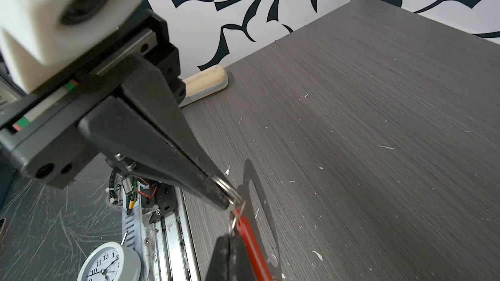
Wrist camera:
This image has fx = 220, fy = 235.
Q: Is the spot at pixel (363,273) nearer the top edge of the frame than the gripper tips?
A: No.
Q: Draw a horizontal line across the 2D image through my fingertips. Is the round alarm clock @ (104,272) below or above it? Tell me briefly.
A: In the 2D image, the round alarm clock @ (104,272) is below the fingertips.
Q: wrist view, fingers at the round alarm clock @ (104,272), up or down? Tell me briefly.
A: Down, toward the round alarm clock @ (104,272).
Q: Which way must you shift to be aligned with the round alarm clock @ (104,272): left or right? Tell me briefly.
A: Left, that's it.
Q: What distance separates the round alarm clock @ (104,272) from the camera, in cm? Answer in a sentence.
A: That's 35.2 cm.
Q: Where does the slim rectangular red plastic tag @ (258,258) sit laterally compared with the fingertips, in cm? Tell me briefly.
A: Just about 1.3 cm right.
